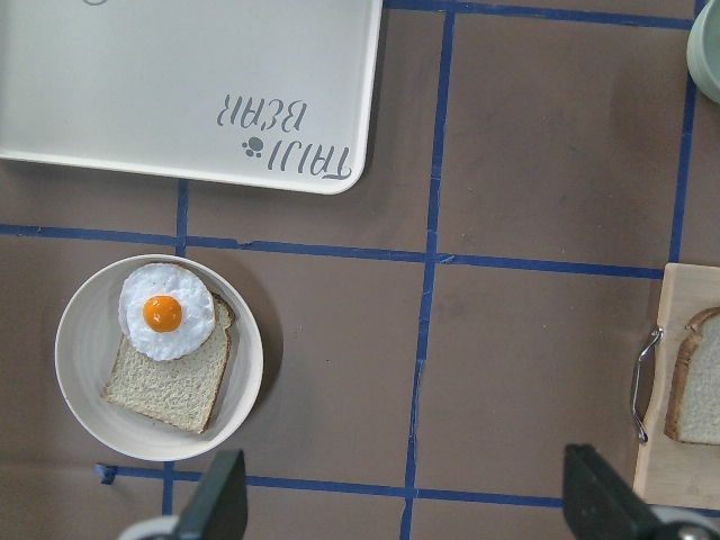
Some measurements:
**Question:** Can you tell me the distance from the gripper's fingers to the plate at [88, 331], in inches? Leave out the unit.
**Answer:** 17.6

**Question:** What's the approach-axis offset to the fried egg from the fingertips, in inches? Leave out the unit.
**Answer:** 12.6

**Question:** Left/right offset of the fried egg with respect to the end effector, in inches?
**Answer:** left: 7.6

